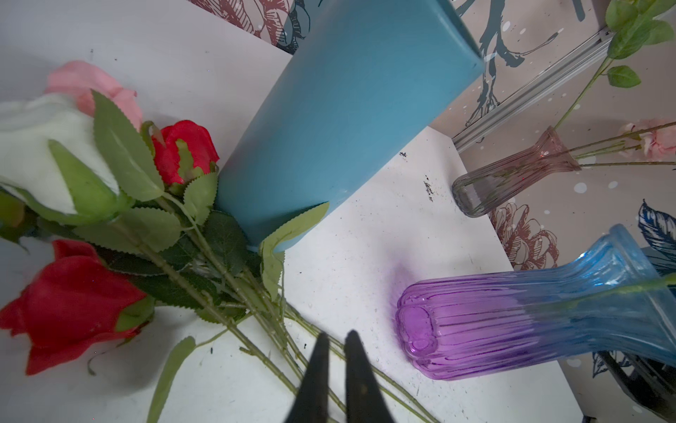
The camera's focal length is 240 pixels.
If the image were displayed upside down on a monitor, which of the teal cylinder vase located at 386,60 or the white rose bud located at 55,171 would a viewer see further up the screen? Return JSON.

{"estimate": "the white rose bud"}

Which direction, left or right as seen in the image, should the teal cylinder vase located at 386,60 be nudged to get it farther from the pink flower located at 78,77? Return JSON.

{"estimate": "right"}

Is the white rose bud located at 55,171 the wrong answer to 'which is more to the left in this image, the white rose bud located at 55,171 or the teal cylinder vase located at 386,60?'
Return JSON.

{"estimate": "no"}

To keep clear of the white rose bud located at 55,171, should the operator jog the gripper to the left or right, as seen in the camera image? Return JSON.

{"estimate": "right"}

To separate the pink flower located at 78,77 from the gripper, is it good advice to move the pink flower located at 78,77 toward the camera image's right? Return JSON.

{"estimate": "no"}

